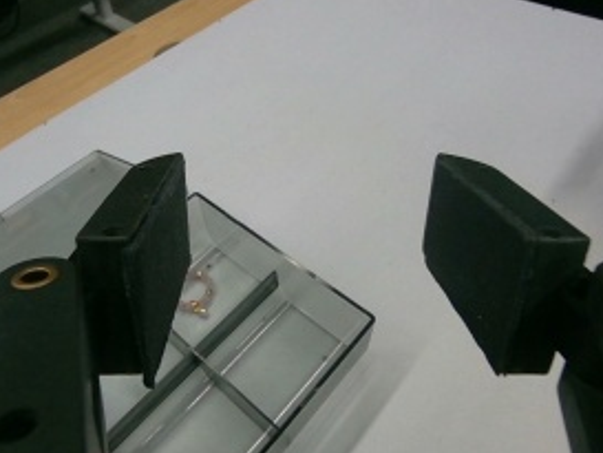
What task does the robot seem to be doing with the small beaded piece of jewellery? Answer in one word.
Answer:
Sorting
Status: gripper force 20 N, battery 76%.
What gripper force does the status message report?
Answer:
The reported gripper force is 20 N.
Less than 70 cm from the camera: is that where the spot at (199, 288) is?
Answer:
Yes.
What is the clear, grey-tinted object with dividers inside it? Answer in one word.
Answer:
Box
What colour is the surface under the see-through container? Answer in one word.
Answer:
White
